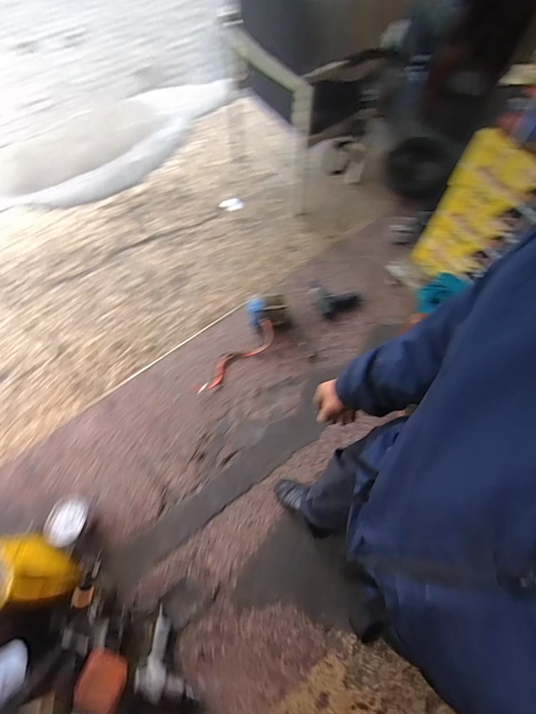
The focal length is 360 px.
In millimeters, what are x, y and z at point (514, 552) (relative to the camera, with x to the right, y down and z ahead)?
(138, 109, 202)

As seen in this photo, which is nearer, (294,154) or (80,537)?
(80,537)

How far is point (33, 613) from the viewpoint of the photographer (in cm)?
109.6

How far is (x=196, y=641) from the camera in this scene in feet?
3.714

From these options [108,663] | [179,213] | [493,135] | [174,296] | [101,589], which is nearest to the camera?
[108,663]

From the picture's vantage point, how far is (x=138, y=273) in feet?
5.891

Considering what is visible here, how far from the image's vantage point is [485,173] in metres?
1.377

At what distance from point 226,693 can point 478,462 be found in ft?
4.244

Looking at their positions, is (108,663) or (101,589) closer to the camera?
(108,663)

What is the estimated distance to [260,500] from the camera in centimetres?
133.1

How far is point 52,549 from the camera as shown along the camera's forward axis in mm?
1153

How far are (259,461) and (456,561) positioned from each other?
1.142 meters

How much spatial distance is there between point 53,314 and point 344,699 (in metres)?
1.811

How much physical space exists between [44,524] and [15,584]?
27.0cm

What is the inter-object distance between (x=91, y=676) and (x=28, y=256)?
168.5 cm

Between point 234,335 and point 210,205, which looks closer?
point 234,335

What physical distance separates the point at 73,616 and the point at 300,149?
2.322 m

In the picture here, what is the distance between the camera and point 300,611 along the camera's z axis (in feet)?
3.935

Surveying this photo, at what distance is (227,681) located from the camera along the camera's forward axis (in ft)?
3.604

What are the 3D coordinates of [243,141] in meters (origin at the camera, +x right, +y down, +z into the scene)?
(-0.142, -1.235, 2.080)

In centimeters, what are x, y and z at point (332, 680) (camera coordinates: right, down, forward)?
(19.9, 100.1, 112.3)

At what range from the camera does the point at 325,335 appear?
161.9cm

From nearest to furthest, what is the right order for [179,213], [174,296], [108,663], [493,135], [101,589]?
[108,663], [101,589], [493,135], [174,296], [179,213]
